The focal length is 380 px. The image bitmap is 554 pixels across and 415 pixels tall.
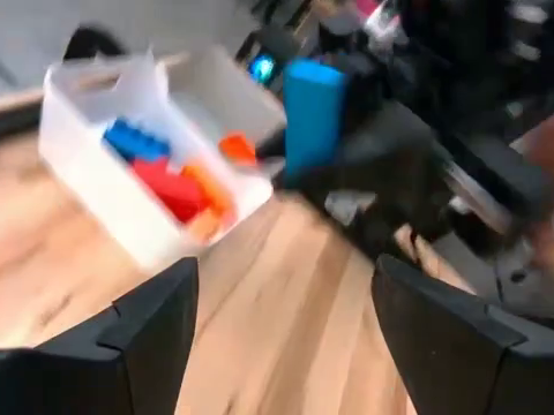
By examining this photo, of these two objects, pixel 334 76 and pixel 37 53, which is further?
pixel 37 53

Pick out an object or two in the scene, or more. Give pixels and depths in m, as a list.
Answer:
- white tray (125, 190): 0.281 m

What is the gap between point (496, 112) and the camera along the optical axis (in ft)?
0.672

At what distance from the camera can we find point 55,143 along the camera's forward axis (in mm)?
299

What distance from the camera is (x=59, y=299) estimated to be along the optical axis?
266 millimetres

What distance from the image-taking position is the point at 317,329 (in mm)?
419

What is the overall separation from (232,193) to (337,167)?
0.218 m

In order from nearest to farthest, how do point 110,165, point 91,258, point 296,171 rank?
1. point 296,171
2. point 110,165
3. point 91,258

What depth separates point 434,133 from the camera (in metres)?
0.180

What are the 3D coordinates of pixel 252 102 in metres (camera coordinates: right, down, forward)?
(-0.034, -0.142, 0.503)

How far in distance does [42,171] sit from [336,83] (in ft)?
0.908

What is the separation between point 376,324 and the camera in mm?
490

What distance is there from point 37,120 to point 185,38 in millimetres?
2495

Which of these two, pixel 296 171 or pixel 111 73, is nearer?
pixel 296 171

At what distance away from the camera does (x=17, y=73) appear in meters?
1.452

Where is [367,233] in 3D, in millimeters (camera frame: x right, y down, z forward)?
(133, 39, 565)

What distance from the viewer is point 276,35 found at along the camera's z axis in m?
1.988

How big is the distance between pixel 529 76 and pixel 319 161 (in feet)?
0.378
